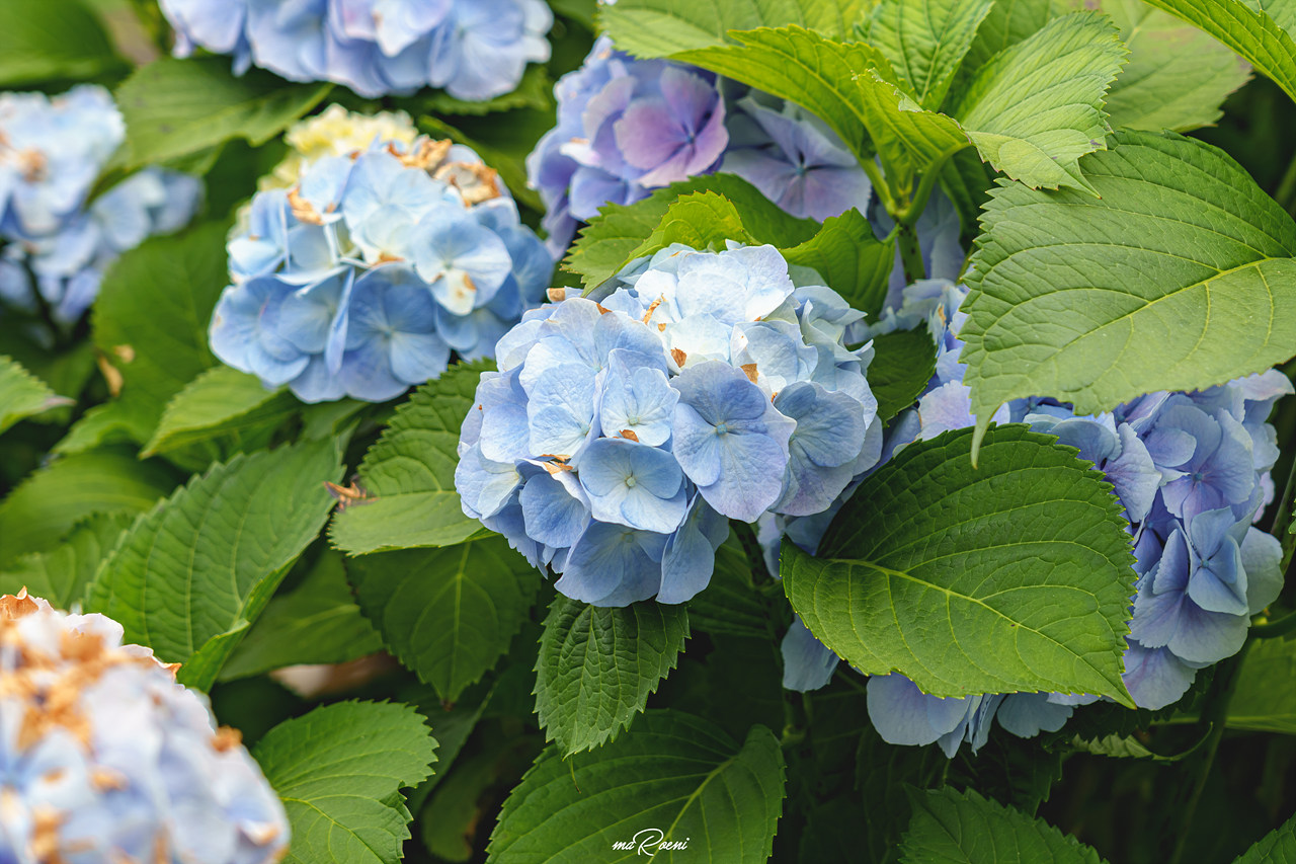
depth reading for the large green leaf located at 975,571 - 0.48 metres
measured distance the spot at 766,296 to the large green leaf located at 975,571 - 0.12 metres
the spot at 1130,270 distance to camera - 0.47 metres
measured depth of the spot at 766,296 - 0.48 metres
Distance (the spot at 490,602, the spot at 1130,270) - 0.31 metres
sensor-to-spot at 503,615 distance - 0.63 metres
